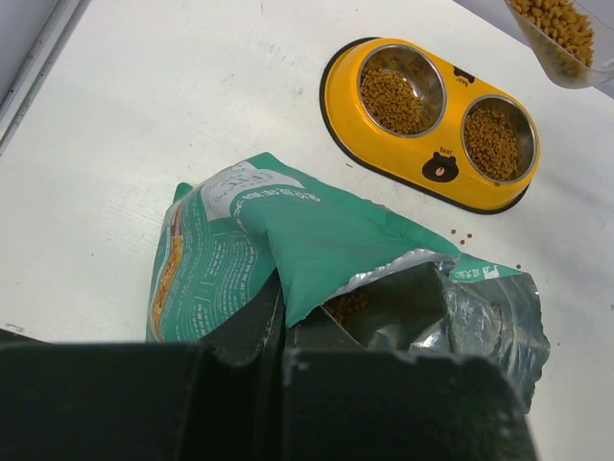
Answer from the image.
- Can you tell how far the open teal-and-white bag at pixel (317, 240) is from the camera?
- 13.2 centimetres or so.
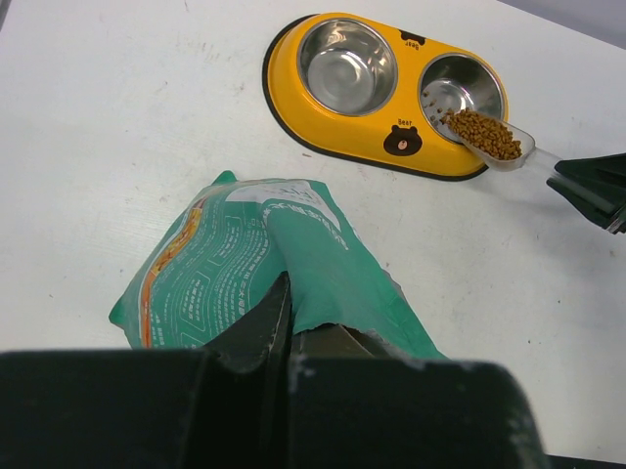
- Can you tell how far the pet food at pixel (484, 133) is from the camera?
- 50.5 centimetres or so.
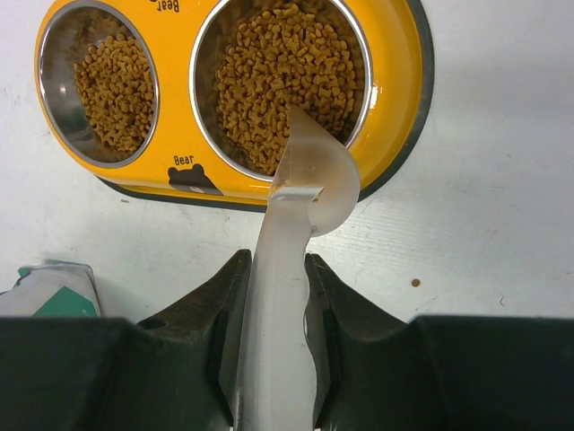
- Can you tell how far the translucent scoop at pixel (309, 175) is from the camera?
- 16.3 centimetres or so.
